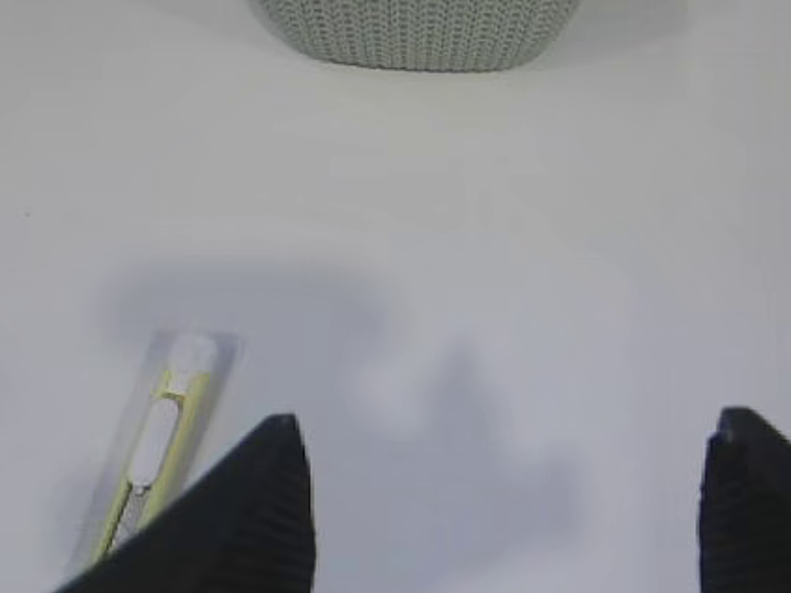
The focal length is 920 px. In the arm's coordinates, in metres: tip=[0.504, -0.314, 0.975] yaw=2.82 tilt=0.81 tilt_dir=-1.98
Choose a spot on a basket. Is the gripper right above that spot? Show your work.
Basket: pixel (474, 14)
Where the gripper would land: (434, 545)
Error right in the image ≈ 0.010 m
Error up in the image ≈ 0.186 m
Image right, in the arm's axes = (cos(yaw), sin(yaw)) = (cos(2.82), sin(2.82)) = (-0.949, 0.316)
Image up, in the arm's axes = (-sin(yaw), cos(yaw)) = (-0.316, -0.949)
Move = error right × image right + error up × image up = 0.010 × (-0.949, 0.316) + 0.186 × (-0.316, -0.949) = (-0.068, -0.173) m
Goal = tip + move = (0.504, -0.314) + (-0.068, -0.173) = (0.436, -0.487) m
Length of the move = √((-0.068)² + (-0.173)²) = 0.186 m
Lined up (within 0.02 m)? 0.186 ≥ 0.02, so no
